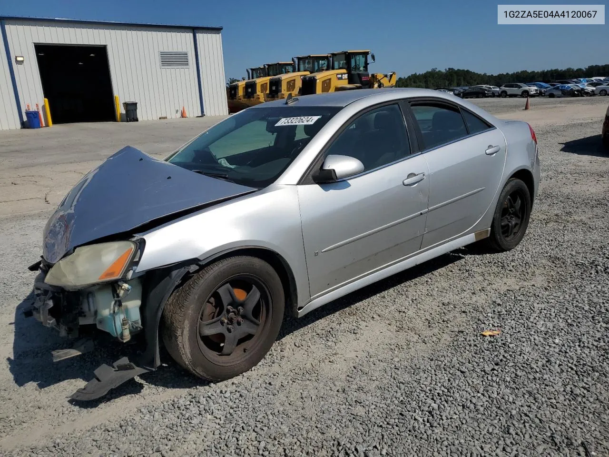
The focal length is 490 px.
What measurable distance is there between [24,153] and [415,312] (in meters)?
13.8

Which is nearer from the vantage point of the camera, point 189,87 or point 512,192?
point 512,192

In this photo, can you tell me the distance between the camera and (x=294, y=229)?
296 cm

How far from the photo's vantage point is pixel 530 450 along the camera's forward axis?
7.23ft

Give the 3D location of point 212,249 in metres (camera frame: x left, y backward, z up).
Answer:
(0.50, -2.62, -0.11)

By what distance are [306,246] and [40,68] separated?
36005 millimetres

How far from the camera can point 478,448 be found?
2.23 meters

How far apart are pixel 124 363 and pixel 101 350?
2.39 feet

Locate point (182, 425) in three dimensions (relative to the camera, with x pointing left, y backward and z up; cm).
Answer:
(63, -249, -101)

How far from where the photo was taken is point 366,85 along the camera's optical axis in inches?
994

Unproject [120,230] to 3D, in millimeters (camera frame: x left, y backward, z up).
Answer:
(982, -2590, -11)

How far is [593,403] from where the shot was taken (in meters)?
2.49

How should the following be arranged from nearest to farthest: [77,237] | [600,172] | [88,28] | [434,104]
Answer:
[77,237]
[434,104]
[600,172]
[88,28]

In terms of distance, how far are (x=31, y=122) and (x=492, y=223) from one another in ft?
75.8

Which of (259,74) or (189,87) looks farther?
(259,74)

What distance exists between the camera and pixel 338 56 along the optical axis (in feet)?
89.2

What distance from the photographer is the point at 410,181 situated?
3.55 m

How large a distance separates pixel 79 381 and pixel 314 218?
5.66 ft

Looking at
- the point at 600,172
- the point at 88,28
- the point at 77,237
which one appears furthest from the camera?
the point at 88,28

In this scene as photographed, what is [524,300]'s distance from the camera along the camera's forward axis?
3.69 m

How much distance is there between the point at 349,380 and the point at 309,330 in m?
0.70

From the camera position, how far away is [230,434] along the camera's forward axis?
2.41 metres

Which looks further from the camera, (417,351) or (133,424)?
(417,351)
